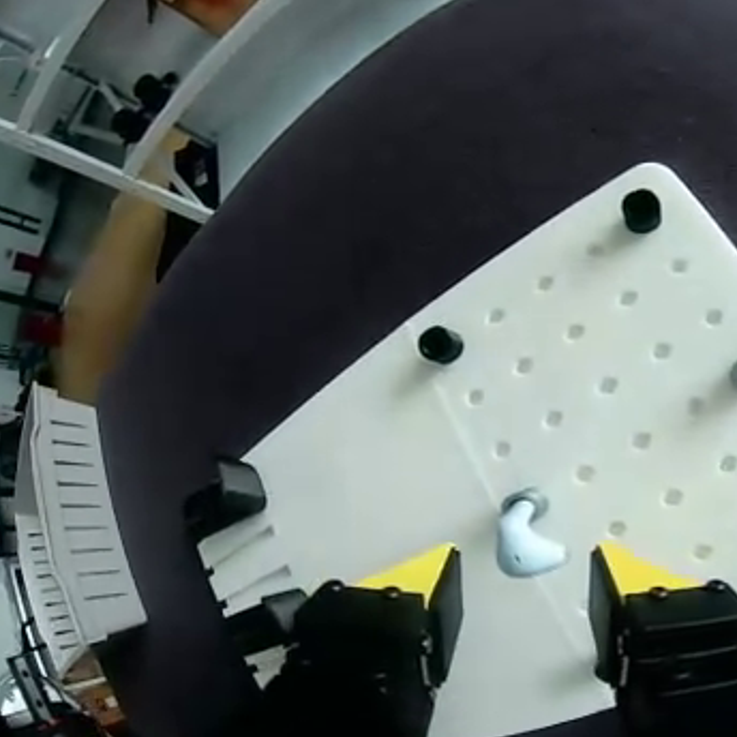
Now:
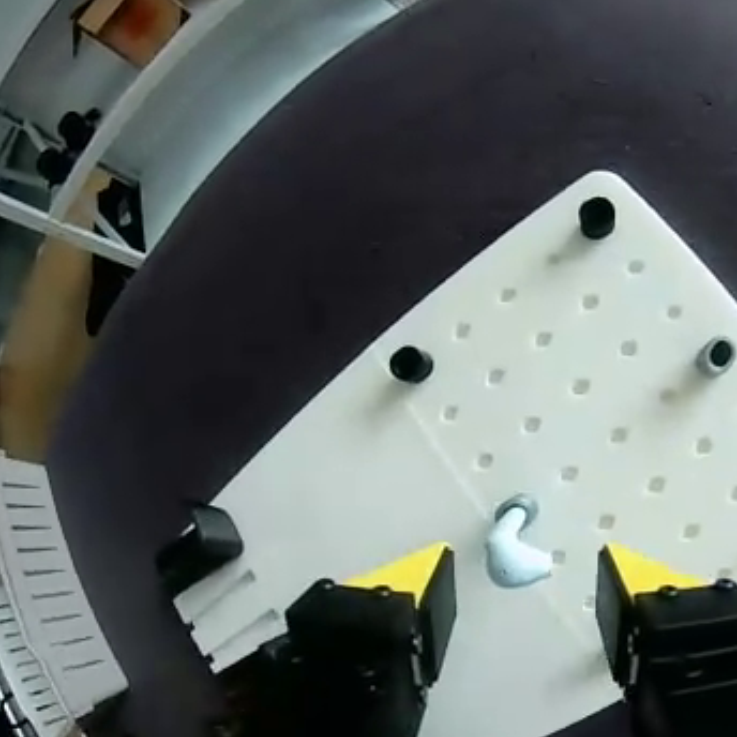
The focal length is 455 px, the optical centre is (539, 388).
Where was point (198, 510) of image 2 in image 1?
[225, 465]
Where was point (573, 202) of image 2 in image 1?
[618, 193]
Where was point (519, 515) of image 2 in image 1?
[528, 508]
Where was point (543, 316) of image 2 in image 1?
[578, 308]
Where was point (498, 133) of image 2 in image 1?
[551, 119]
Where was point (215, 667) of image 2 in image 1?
[226, 612]
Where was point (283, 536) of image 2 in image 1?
[305, 497]
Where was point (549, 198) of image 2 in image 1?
[596, 187]
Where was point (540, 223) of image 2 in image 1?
[585, 212]
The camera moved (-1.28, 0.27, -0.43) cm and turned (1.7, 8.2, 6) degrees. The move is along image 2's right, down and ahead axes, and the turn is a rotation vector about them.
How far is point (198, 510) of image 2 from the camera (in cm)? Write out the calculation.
Same point in image 1: (225, 465)
Lens distortion: too large to triangulate
Depth ≈ 13.4 cm
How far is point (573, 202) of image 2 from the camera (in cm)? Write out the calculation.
Same point in image 1: (618, 193)
Lens distortion: too large to triangulate
Depth ≈ 15.7 cm
